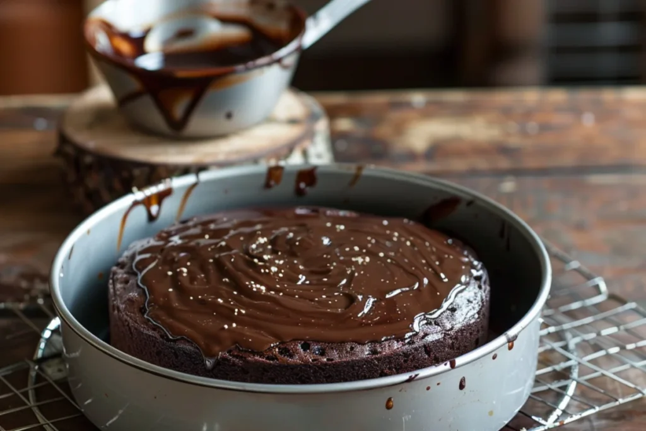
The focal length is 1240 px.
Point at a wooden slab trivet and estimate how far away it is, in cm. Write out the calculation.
Position in the image: (161, 158)
Edge pixels: (60, 156), (327, 132)
Size in the image = √((327 − 60)² + (156 − 132)²) = 268 px
Physical size ≈ 17.6 cm
Depth = focal length × physical size / size in the image = 1240 × 17.6 / 268 = 81.4 cm
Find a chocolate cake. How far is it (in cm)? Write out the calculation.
Position in the image: (298, 298)
Edge pixels: (111, 298), (486, 295)
Size in the image = √((486 − 111)² + (298 − 295)²) = 375 px
Physical size ≈ 18.9 cm
Depth = focal length × physical size / size in the image = 1240 × 18.9 / 375 = 62.5 cm
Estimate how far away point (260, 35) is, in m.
0.868
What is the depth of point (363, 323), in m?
0.601
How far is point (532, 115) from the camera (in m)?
0.993
